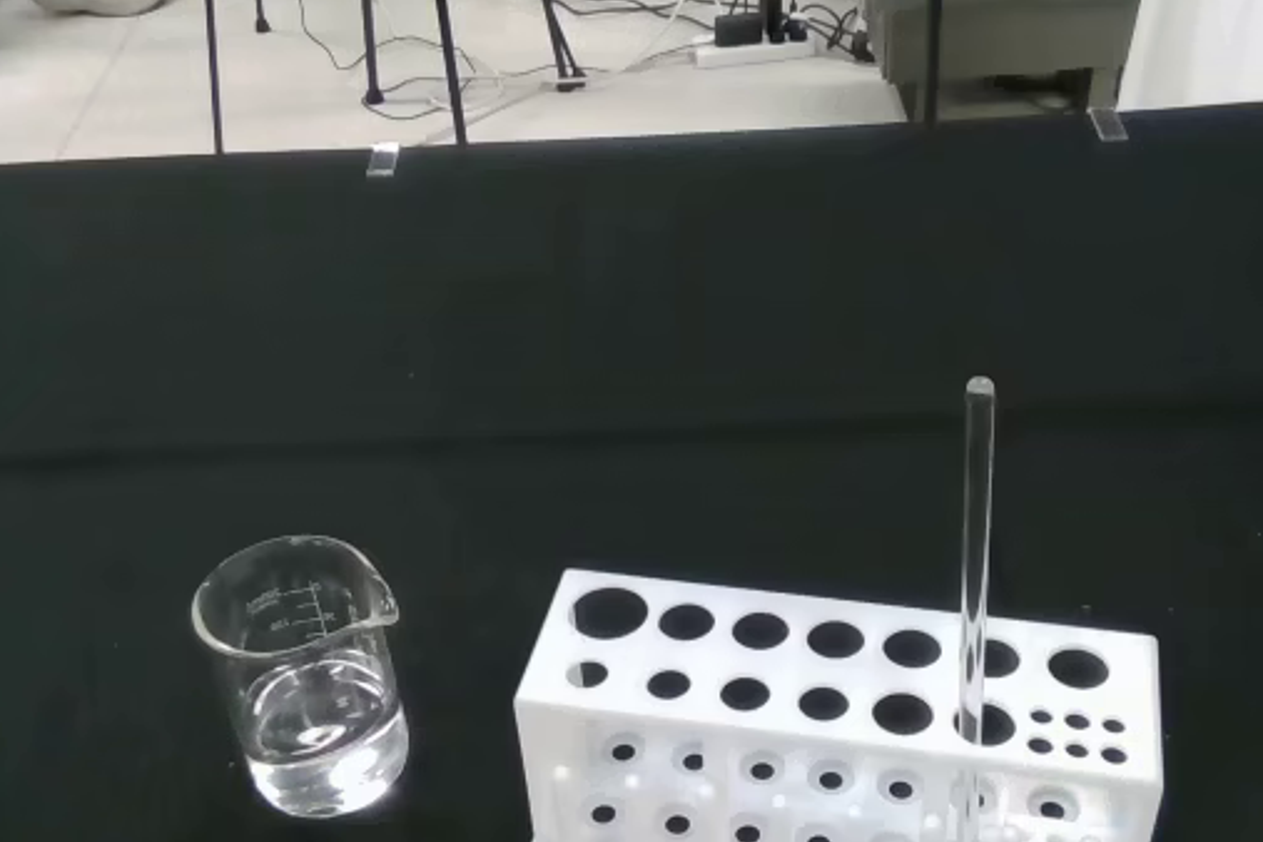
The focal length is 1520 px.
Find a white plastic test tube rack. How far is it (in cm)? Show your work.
Pixel: (746, 761)
Edges: (521, 740), (1153, 824)
Size in the image = √((1153 − 521)² + (824 − 740)²) = 638 px
Actual size ≈ 22.7 cm
Distance = focal length × actual size / size in the image = 1520 × 22.7 / 638 = 54.1 cm
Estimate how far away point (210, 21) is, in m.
2.510
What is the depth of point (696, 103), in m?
2.734
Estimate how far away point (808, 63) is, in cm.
284.4
